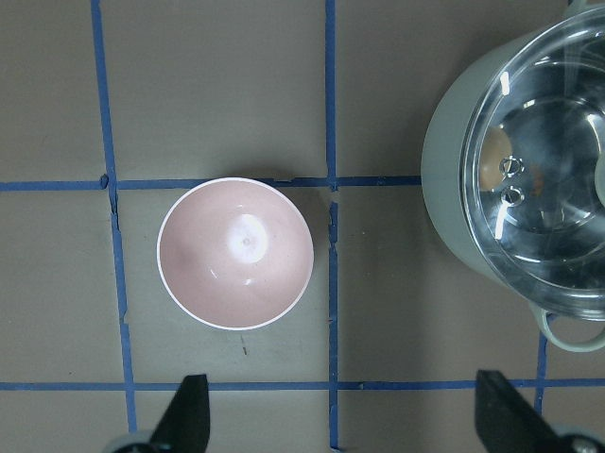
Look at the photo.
What's the along-axis gap between the gripper tips and the pink bowl seen at 236,245 (centimetres)? Leave out the unit. 31.4
Move the jaws to point at the pink bowl seen at 236,245: how far each way (centimetres)? Leave out the unit. Count right and down as positive. (-8.6, -0.5)
